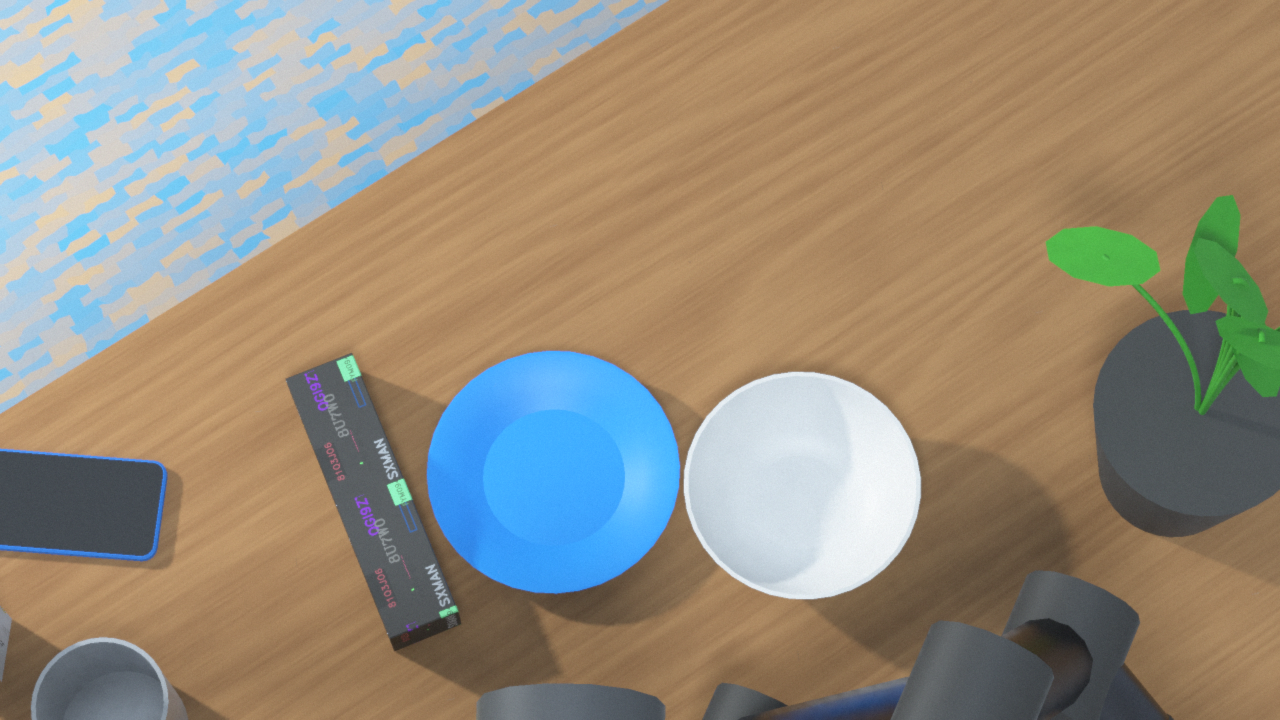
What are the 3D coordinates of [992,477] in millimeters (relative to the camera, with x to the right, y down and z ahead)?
(248, 83, 2087)

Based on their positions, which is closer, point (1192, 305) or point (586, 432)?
point (1192, 305)

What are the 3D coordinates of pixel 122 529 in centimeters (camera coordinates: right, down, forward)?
(-36.1, 11.8, 207.0)

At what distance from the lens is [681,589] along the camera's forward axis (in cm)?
206.2

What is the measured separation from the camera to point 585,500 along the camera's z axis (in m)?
2.08

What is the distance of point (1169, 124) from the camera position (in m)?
2.17

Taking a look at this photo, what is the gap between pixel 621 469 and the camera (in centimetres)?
208.7

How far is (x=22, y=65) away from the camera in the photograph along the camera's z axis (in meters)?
3.14

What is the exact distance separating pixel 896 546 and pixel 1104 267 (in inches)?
10.34

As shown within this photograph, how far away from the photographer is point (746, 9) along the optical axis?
2206 millimetres

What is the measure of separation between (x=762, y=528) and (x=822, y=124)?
1.022ft

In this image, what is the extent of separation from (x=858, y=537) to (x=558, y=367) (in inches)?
9.56

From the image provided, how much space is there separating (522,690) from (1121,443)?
0.59 meters

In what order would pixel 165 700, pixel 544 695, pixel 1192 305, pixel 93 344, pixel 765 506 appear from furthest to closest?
pixel 93 344, pixel 765 506, pixel 165 700, pixel 1192 305, pixel 544 695

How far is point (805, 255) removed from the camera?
7.028ft

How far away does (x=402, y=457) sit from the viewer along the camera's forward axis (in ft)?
6.87

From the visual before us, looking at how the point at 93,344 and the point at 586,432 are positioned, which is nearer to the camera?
the point at 586,432
